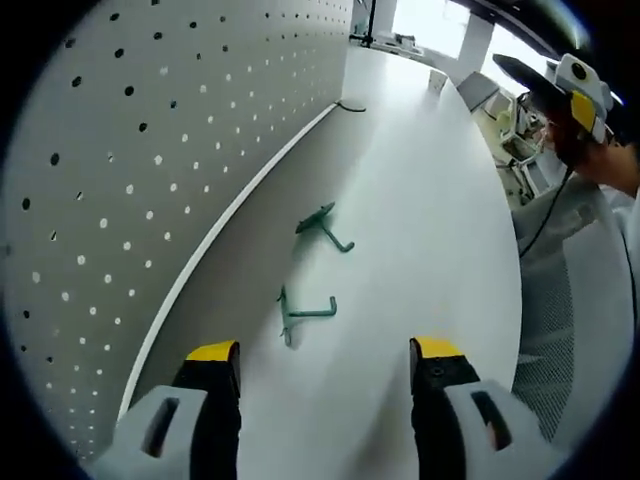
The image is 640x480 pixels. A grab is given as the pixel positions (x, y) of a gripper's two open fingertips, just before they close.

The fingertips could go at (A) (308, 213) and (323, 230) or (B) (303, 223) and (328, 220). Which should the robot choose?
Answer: A

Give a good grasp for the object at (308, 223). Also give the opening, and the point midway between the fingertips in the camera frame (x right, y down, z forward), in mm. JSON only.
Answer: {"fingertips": [[280, 211], [351, 233]], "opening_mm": 70, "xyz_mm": [-7, -20, 193]}

